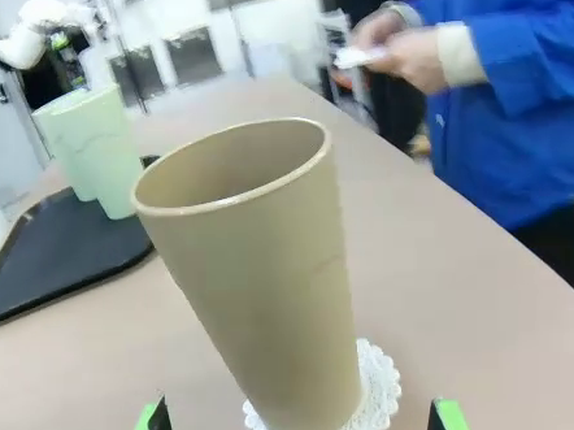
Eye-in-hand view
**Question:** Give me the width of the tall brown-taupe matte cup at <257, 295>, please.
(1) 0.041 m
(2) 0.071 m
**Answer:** (2) 0.071 m

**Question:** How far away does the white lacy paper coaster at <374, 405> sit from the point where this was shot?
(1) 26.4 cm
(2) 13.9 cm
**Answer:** (1) 26.4 cm

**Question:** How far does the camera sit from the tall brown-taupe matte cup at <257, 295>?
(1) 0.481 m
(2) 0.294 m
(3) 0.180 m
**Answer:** (3) 0.180 m

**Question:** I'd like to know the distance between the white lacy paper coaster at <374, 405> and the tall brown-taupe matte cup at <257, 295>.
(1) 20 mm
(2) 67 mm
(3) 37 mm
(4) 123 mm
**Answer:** (4) 123 mm

